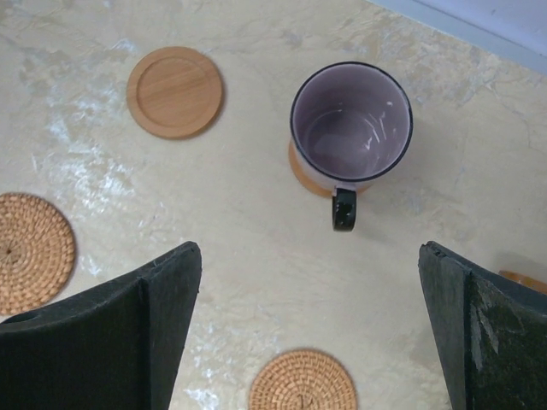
teleop check: sideways distance from claw to the tan coaster at (11, 252)? 26.9 centimeters left.
The mauve cup at (350, 121) sits on which side of the fingers, left or right? Right.
Along the direction of approach, how far does the mauve cup at (350, 121) lie ahead of the tips? 20.2 centimeters.
In the approach direction, what's the distance between the fingertips and the tan coaster at (11, 252)? 9.4 centimeters.
